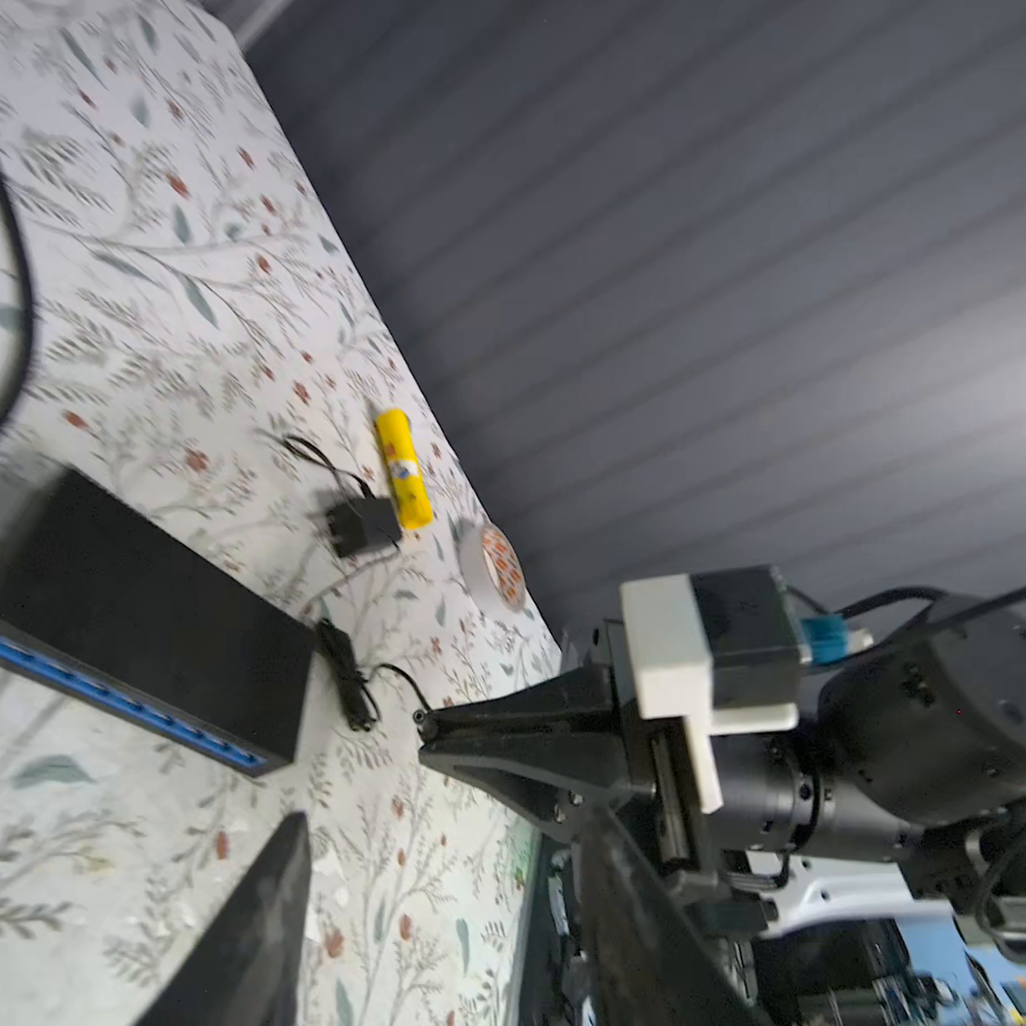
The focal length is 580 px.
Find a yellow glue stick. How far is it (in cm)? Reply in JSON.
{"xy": [413, 504], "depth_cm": 47.5}
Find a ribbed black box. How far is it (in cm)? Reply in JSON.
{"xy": [105, 610], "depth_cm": 21.5}
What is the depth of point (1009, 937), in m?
0.230
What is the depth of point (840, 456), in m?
0.576
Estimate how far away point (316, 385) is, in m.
0.452
